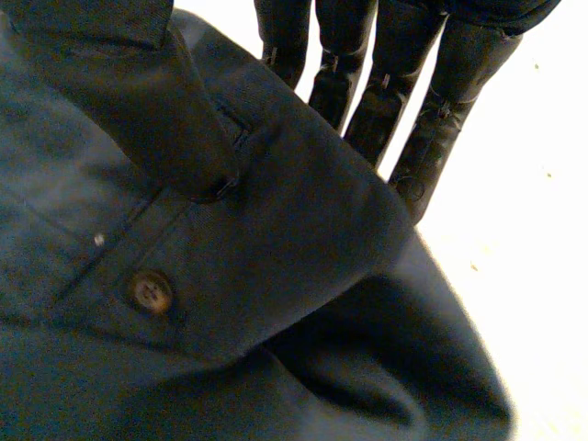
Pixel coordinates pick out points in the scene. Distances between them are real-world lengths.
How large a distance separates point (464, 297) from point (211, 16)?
1.706ft

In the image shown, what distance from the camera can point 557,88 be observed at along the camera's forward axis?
43.0 centimetres

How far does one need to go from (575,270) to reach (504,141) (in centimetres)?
18.1

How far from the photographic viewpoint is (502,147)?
44.8cm

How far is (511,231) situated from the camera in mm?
452

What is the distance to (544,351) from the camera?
0.453m

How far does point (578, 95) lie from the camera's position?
16.76 inches

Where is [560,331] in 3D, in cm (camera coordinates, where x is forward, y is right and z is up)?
(44.8, 33.8, -14.2)

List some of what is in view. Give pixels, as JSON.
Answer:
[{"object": "button", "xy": [149, 292]}, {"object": "garment", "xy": [277, 277]}]

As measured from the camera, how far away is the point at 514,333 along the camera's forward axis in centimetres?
45.9

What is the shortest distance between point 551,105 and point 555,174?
0.083 meters

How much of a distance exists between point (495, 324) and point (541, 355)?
0.065 m

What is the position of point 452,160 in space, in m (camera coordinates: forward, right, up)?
(0.461, 0.207, 0.073)

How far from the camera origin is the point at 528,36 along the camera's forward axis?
0.432 meters

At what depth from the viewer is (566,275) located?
1.450ft
